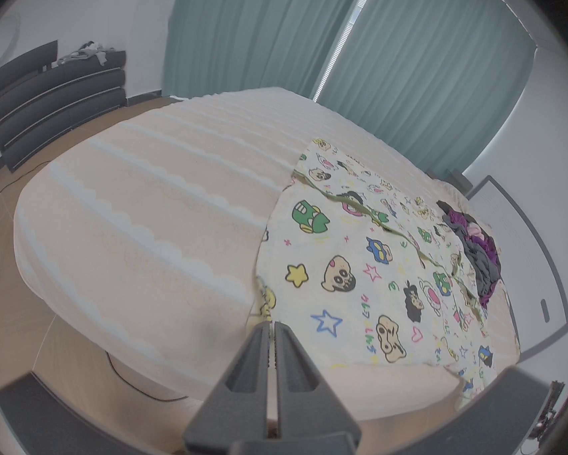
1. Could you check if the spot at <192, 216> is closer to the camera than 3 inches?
No
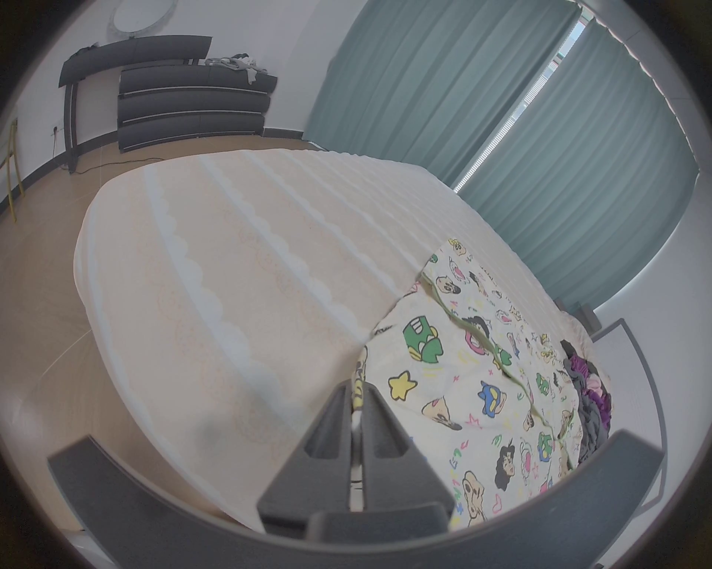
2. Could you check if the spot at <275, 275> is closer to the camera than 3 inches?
No
